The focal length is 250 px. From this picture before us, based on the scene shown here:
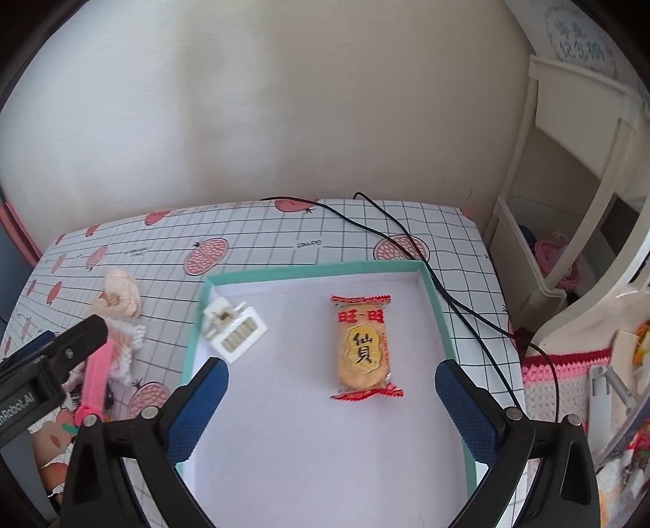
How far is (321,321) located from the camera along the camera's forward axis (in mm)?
237

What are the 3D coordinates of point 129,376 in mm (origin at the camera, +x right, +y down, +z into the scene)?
(-220, 99, 195)

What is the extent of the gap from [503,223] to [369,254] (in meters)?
0.269

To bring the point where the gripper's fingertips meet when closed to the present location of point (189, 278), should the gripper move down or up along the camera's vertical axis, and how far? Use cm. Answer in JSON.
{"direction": "up", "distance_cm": 4.8}

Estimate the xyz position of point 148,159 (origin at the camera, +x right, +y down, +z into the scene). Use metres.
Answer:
(-0.384, -0.269, 0.376)

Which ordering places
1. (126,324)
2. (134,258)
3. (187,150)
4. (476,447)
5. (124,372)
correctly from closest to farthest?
(476,447)
(124,372)
(126,324)
(134,258)
(187,150)

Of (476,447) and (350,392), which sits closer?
(476,447)

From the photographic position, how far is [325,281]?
257 millimetres

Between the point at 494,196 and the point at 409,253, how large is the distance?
26.2 centimetres

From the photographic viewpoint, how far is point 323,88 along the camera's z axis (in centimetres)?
28.4

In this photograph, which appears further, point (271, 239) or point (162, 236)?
point (162, 236)

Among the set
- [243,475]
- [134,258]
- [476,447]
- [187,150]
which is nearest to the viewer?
[476,447]

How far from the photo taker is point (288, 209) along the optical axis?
0.357 metres

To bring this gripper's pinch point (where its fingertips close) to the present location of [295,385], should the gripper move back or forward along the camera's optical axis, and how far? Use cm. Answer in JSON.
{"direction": "forward", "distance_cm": 7.3}

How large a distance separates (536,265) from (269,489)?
389mm

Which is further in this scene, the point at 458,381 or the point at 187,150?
the point at 187,150

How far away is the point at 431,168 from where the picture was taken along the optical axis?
0.362 meters

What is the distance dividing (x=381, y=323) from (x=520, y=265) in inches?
10.34

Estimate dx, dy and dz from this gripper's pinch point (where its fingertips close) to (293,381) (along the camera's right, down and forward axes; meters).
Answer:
(-0.032, 0.045, 0.075)

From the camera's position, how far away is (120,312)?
0.233 m

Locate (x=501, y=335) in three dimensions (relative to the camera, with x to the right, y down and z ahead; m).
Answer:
(0.180, 0.051, 0.213)

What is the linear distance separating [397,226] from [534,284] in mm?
210

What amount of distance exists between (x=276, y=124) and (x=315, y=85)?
92mm

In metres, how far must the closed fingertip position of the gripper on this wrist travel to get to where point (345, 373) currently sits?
0.064

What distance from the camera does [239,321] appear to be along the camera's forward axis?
0.203 metres

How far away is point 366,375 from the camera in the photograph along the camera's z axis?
0.181 metres

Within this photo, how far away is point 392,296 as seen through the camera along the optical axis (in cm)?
25.0
